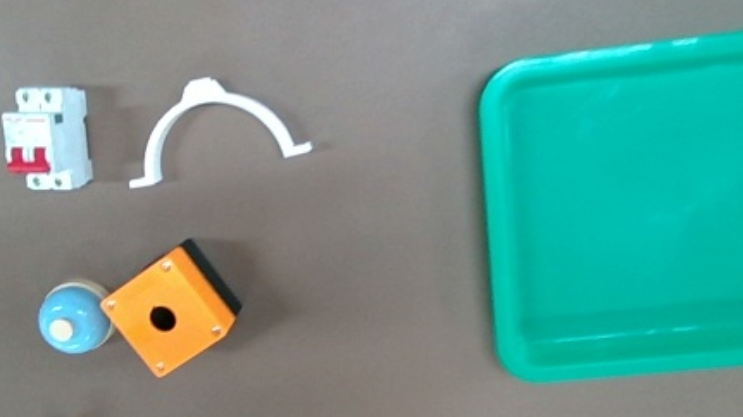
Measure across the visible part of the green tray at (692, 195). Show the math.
True span ~ 26.4 cm
Edge pixels: (686, 38), (715, 366)
Apparent span = sqrt((715 - 686)**2 + (366 - 38)**2) = 329 px
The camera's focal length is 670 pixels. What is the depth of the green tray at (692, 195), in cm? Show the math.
Depth = focal length * true span / apparent span = 670 * 26.4 / 329 = 53.8 cm
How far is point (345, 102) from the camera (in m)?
0.533
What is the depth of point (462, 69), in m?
0.520
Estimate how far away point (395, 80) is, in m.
0.526
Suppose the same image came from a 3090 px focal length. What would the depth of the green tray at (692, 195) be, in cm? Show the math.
Depth = focal length * true span / apparent span = 3090 * 26.4 / 329 = 248.0 cm
